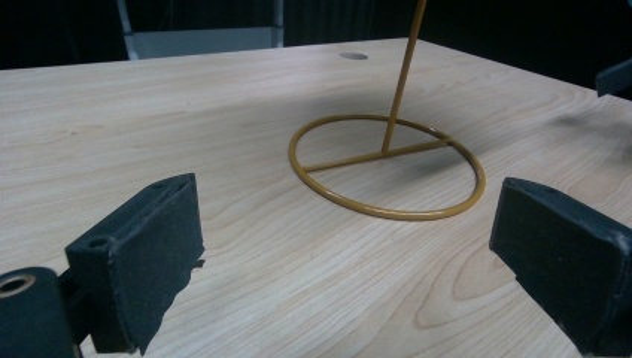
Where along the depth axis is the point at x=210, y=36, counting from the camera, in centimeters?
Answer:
~164.5 cm.
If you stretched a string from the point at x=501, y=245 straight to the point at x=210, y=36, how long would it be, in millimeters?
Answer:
~1823 mm.
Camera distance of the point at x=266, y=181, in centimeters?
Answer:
~23.1 cm.
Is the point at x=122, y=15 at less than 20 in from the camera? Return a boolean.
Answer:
False
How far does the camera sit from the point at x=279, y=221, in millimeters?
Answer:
~198 mm.
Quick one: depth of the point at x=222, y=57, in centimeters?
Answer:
~48.4 cm.
